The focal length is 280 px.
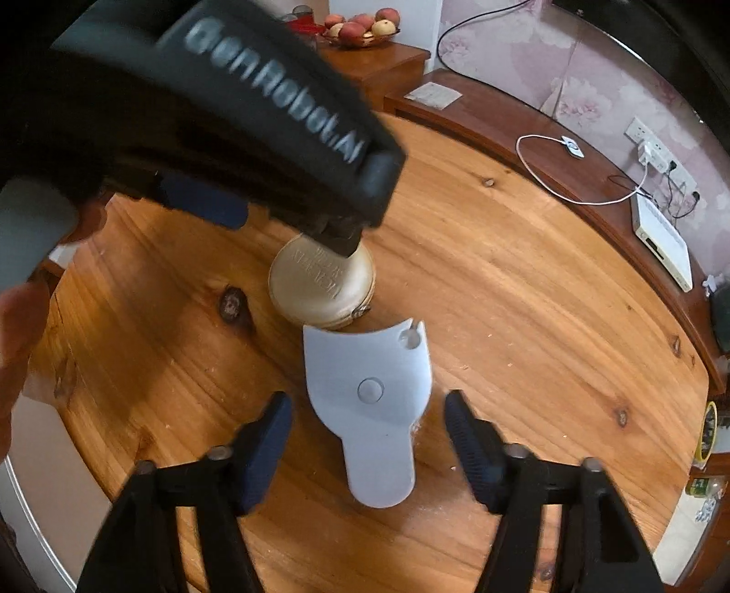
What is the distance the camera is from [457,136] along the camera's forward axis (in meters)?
0.627

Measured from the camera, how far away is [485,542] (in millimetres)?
105

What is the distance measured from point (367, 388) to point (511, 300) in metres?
0.094

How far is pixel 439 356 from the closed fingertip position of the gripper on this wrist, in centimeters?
3.9

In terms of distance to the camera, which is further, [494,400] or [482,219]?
[482,219]

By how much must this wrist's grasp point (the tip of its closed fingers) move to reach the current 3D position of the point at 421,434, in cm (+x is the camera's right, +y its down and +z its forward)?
(2.3, 1.6, -0.6)

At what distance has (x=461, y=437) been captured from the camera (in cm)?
9.4

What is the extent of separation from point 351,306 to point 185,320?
10.0 centimetres

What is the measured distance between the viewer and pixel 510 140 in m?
0.575

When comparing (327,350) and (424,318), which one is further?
(424,318)

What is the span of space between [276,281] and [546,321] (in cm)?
14.7

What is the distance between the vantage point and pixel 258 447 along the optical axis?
0.080 metres

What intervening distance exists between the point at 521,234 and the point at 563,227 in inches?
1.69

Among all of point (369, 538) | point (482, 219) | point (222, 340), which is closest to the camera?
point (369, 538)

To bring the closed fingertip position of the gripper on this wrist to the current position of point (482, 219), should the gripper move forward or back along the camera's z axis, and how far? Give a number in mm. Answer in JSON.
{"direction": "forward", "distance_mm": 27}

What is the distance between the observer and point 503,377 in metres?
0.130

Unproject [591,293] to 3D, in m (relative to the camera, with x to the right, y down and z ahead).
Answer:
(0.147, -0.019, 0.144)

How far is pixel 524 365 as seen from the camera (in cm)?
13.2

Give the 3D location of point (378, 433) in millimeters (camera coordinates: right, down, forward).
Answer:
(3, 44, 107)

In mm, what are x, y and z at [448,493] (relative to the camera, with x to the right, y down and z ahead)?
(38, 83, 114)

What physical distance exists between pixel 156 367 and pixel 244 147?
154 millimetres

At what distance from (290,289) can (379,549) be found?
5.34 inches

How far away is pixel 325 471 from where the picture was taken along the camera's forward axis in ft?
0.387

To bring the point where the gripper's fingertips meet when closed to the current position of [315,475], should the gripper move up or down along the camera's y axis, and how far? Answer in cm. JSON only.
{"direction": "down", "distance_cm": 3.6}

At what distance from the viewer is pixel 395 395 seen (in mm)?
110

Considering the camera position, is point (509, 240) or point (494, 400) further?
point (509, 240)

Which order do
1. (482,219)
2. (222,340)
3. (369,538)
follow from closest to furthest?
(369,538) → (222,340) → (482,219)
